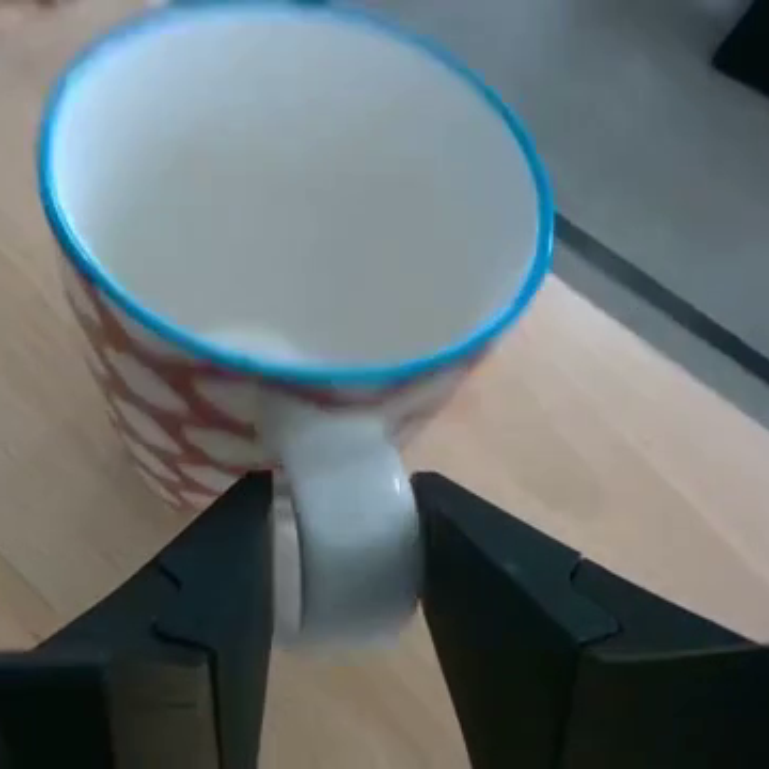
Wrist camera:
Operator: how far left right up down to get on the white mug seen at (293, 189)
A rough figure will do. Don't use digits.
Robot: left one centimetre, then up four centimetres
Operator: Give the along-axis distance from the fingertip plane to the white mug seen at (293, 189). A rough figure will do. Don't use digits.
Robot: five centimetres
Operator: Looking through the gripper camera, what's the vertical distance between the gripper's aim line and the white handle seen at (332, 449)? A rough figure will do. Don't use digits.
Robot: up one centimetre
